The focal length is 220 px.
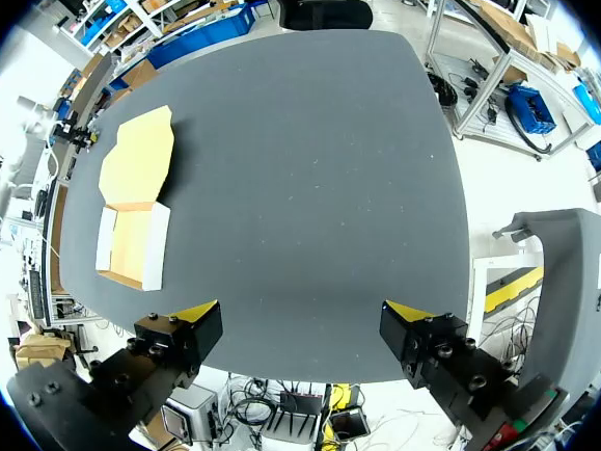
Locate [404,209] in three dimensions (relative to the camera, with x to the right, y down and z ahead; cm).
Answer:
(13.6, -2.2, 26.3)

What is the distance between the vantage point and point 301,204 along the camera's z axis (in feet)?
0.948

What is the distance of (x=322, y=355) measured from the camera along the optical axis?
0.248 m

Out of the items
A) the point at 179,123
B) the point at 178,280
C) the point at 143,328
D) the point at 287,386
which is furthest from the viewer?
the point at 287,386

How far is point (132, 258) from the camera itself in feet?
1.092

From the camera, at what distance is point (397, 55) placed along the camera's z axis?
31.3cm

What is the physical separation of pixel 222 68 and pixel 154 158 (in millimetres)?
272

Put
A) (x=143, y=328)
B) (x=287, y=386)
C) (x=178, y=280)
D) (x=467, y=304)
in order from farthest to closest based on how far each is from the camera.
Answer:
1. (x=287, y=386)
2. (x=178, y=280)
3. (x=467, y=304)
4. (x=143, y=328)

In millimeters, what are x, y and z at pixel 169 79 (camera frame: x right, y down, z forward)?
(-367, -411, 429)

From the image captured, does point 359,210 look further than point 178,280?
No

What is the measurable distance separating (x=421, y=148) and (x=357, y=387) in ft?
3.680

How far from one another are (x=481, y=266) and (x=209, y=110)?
120.2cm

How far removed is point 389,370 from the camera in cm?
22.7

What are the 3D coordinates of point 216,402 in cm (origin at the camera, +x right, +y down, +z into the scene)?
(-46.5, 96.2, 83.5)

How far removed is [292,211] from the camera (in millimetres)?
290

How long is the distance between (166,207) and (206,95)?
0.252 meters

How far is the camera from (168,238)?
1.057 ft

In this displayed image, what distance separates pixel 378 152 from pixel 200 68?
48.5 centimetres

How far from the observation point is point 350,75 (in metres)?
0.318

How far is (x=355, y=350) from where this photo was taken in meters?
0.242

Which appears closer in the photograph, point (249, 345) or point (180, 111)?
point (249, 345)

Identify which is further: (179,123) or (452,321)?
(179,123)

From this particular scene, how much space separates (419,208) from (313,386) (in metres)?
0.977
